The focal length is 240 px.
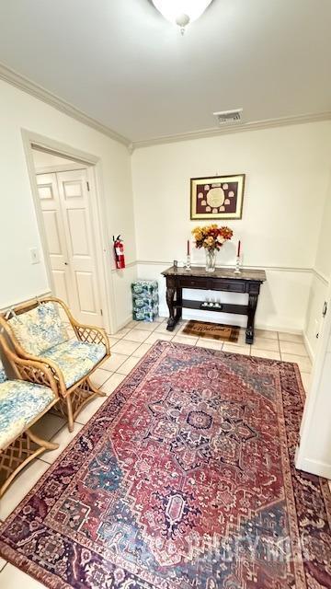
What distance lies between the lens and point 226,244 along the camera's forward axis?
317 centimetres

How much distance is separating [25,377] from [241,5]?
2.53 metres

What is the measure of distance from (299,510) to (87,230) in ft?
10.1

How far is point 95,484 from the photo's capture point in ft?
4.60

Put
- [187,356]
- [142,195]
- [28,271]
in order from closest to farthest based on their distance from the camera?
[28,271] < [187,356] < [142,195]

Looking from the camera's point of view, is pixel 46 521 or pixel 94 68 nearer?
pixel 46 521

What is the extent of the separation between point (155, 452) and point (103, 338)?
3.16 ft

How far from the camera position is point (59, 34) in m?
1.38

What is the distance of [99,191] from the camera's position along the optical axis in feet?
9.07

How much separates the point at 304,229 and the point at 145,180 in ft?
7.12

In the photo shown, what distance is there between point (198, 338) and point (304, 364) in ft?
3.94

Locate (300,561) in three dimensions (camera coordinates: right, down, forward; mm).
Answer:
(603, 1196, 1068)

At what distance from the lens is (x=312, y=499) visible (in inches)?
51.3

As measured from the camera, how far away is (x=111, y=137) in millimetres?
2873

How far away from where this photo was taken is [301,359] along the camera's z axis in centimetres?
259

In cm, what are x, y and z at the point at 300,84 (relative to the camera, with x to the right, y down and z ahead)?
(108, -168, 191)

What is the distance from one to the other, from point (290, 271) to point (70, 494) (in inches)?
118

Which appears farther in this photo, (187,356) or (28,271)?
(187,356)

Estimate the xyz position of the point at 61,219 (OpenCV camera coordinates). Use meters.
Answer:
(-1.36, -0.98, 3.11)

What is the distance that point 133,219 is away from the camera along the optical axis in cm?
356

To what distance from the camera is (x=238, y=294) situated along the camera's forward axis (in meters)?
3.23

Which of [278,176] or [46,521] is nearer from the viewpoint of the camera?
[46,521]

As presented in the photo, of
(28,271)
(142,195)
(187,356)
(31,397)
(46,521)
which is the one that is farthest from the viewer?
(142,195)
